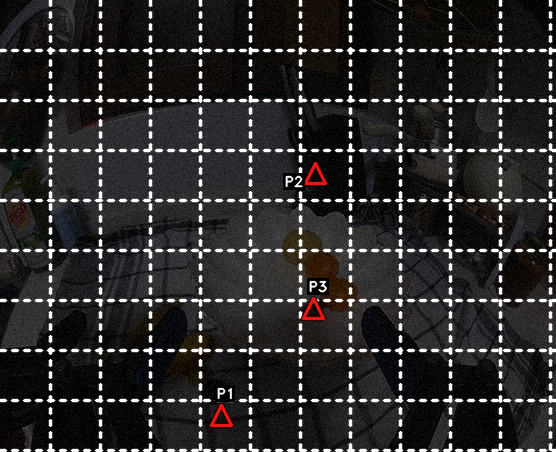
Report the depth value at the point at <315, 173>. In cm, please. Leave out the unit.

45.7

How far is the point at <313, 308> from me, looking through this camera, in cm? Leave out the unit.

27.3

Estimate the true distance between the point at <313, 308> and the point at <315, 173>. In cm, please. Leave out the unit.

28.1

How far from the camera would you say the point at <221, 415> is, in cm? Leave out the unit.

16.6

